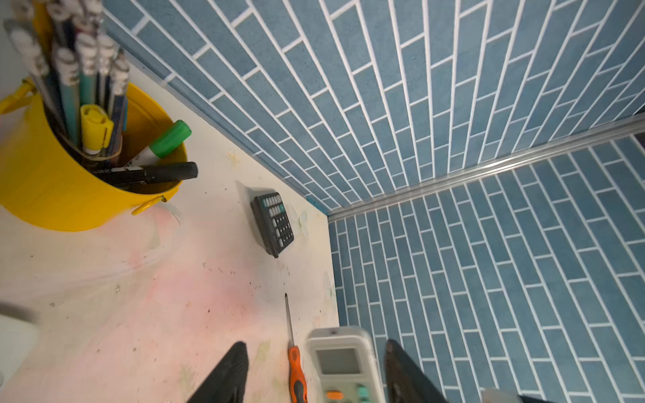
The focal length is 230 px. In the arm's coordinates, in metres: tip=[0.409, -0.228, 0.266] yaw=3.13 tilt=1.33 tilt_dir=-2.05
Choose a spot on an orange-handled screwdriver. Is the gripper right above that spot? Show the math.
Orange-handled screwdriver: at (296, 378)
Where the gripper would land: (58, 368)
Offset right in the picture ≈ 0.352 m
Offset up in the picture ≈ -0.008 m
Picture right, in the arm's axes = (cos(yaw), sin(yaw)) = (cos(3.13), sin(3.13)) = (-1.000, 0.012)
Picture up, in the arm's axes = (-sin(yaw), cos(yaw)) = (-0.012, -1.000)
Move = offset right × picture right + offset up × picture up = 0.352 × (-1.000, 0.012) + (-0.008) × (-0.012, -1.000) = (-0.352, 0.012) m
Target = tip + move = (0.409, -0.228) + (-0.352, 0.012) = (0.057, -0.216) m
Distance to move = √((-0.352)² + 0.012²) = 0.352 m
Lined up (within 0.02 m)? 0.352 ≥ 0.02, so no
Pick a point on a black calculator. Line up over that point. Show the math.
Black calculator: at (267, 206)
Where the gripper would land: (58, 368)
Offset right in the picture ≈ 0.190 m
Offset up in the picture ≈ 0.266 m
Picture right, in the arm's axes = (cos(yaw), sin(yaw)) = (cos(3.13), sin(3.13)) = (-1.000, 0.012)
Picture up, in the arm's axes = (-sin(yaw), cos(yaw)) = (-0.012, -1.000)
Move = offset right × picture right + offset up × picture up = 0.190 × (-1.000, 0.012) + 0.266 × (-0.012, -1.000) = (-0.193, -0.264) m
Target = tip + move = (0.409, -0.228) + (-0.193, -0.264) = (0.216, -0.492) m
Distance to move = √((-0.193)² + (-0.264)²) = 0.327 m
Lined up before moving (within 0.02 m)? 0.327 ≥ 0.02, so no
